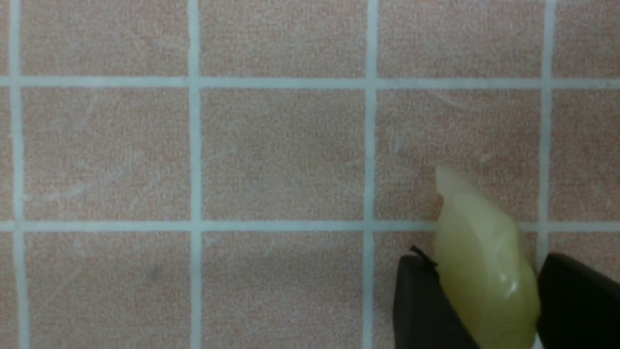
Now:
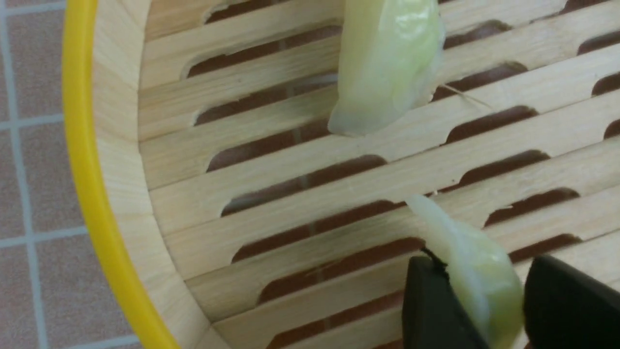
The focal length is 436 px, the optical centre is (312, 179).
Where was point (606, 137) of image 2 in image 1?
out of view
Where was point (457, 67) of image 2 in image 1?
out of view
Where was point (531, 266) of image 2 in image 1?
on the gripper
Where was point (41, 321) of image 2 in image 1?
out of view
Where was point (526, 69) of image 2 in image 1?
out of view
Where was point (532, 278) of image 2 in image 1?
on the gripper
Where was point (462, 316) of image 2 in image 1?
on the gripper
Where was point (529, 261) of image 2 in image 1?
on the gripper
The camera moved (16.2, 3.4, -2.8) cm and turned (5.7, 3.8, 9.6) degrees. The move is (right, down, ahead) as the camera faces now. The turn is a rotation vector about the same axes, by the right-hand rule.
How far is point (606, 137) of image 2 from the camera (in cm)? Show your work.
Same point in image 1: out of view, so can't triangulate
Estimated depth ≈ 14.4 cm
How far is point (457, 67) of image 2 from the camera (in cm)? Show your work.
Same point in image 1: out of view, so can't triangulate
Estimated depth ≈ 14.3 cm
